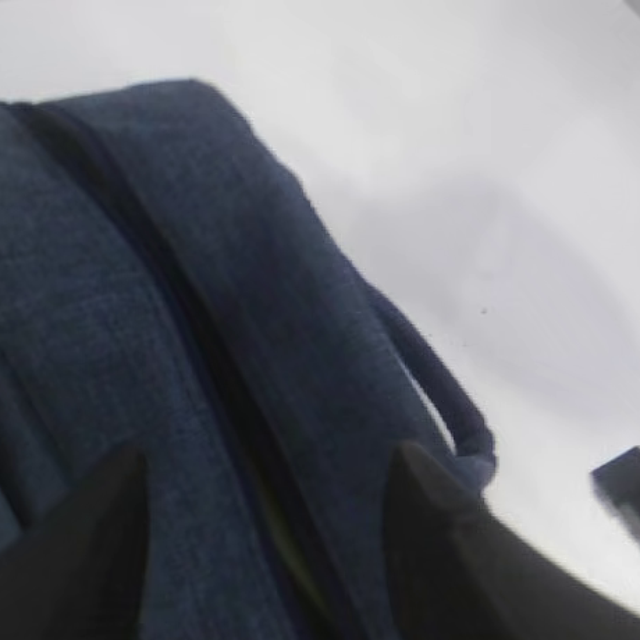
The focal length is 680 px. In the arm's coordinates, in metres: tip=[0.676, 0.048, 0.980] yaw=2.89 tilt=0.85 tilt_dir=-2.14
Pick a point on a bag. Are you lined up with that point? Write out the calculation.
Bag: pixel (105, 274)
Going straight down, the gripper lands at: (96, 580)
Error right in the image ≈ -0.030 m
Error up in the image ≈ 0.058 m
Image right, in the arm's axes = (cos(yaw), sin(yaw)) = (cos(2.89), sin(2.89)) = (-0.969, 0.249)
Image up, in the arm's axes = (-sin(yaw), cos(yaw)) = (-0.249, -0.969)
Move = error right × image right + error up × image up = -0.030 × (-0.969, 0.249) + 0.058 × (-0.249, -0.969) = (0.015, -0.064) m
Goal = tip + move = (0.676, 0.048) + (0.015, -0.064) = (0.691, -0.016) m
Length of the move = √(0.015² + (-0.064)²) = 0.066 m
Lined up (within 0.02 m)? 0.066 ≥ 0.02, so no
